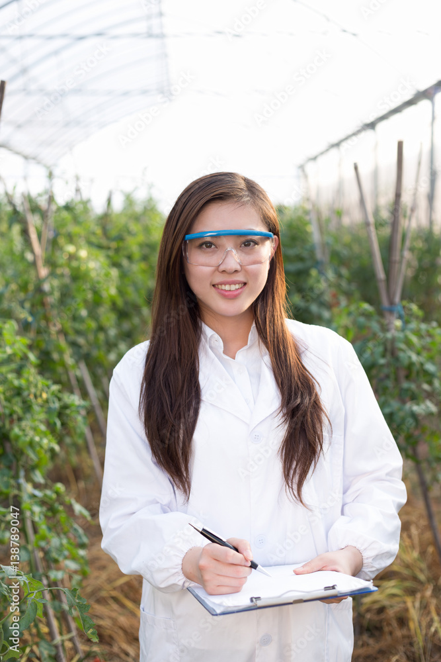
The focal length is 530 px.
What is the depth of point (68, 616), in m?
2.016
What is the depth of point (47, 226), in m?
2.773
